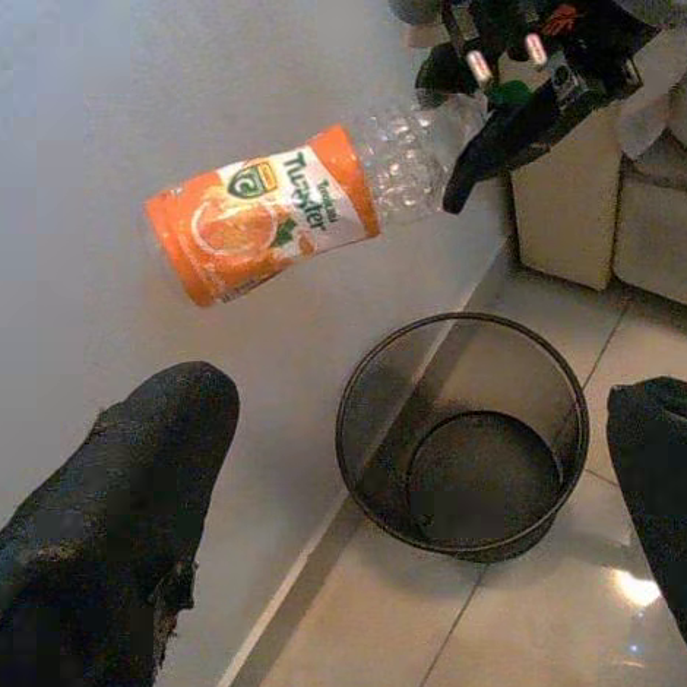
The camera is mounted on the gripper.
**Check whether the width of the bottle @ (238, 222) is under 10 centimeters. Return a boolean.**
True

**Tell me how long the bottle @ (238, 222) is, end to end.**
15.2 centimeters, roughly.

**How far away does the bottle @ (238, 222) sit from the point where this was shot?**
It's roughly 26.1 centimeters from the lens.

